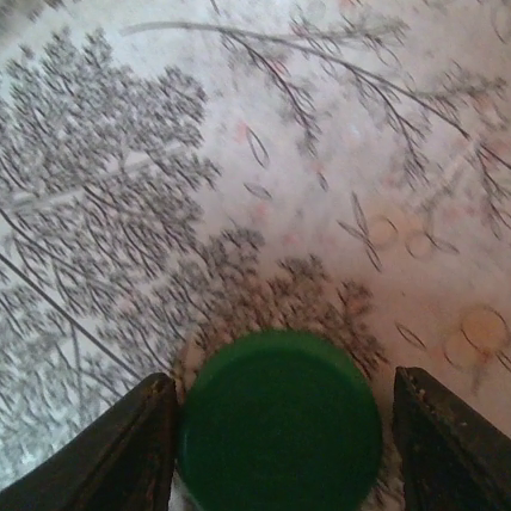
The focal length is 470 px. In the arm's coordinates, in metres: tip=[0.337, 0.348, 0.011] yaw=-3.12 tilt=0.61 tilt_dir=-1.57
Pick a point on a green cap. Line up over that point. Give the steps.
Green cap: at (279, 425)
Spot straight below the gripper: (288, 393)
Error right in the picture ≈ -0.002 m
Error up in the picture ≈ -0.005 m
Picture right, in the arm's axes = (cos(yaw), sin(yaw)) = (cos(-3.12), sin(-3.12)) = (-1.000, -0.022)
Picture up, in the arm's axes = (-sin(yaw), cos(yaw)) = (0.022, -1.000)
Move = error right × picture right + error up × picture up = -0.002 × (-1.000, -0.022) + (-0.005) × (0.022, -1.000) = (0.002, 0.005) m
New position = tip + move = (0.337, 0.348) + (0.002, 0.005) = (0.339, 0.353) m
Distance to move = √(0.002² + 0.005²) = 0.005 m
Lined up before the move (within 0.02 m)? 0.005 < 0.02, so yes
